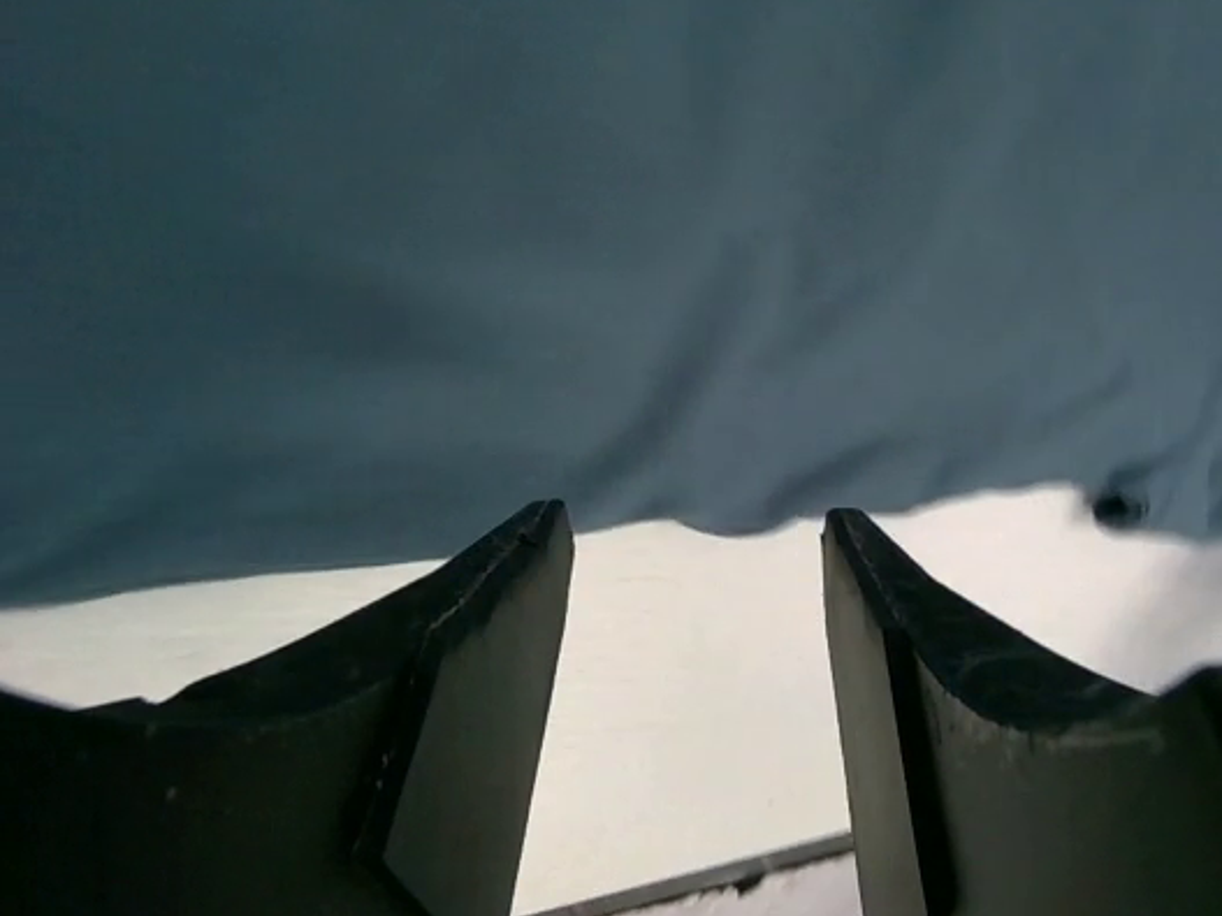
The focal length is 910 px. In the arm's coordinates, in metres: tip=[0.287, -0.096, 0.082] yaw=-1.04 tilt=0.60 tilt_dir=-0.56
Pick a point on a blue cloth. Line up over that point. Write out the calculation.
Blue cloth: at (699, 184)
Going straight down, the gripper lands at: (544, 352)
Error right in the image ≈ 0.037 m
Error up in the image ≈ 0.031 m
Image right, in the arm's axes = (cos(yaw), sin(yaw)) = (cos(-1.04), sin(-1.04)) = (0.506, -0.862)
Image up, in the arm's axes = (-sin(yaw), cos(yaw)) = (0.862, 0.506)
Move = error right × image right + error up × image up = 0.037 × (0.506, -0.862) + 0.031 × (0.862, 0.506) = (0.045, -0.016) m
New position = tip + move = (0.287, -0.096) + (0.045, -0.016) = (0.332, -0.112) m
Length of the move = √(0.045² + (-0.016)²) = 0.048 m
Already lined up (within 0.02 m)? 0.048 ≥ 0.02, so no
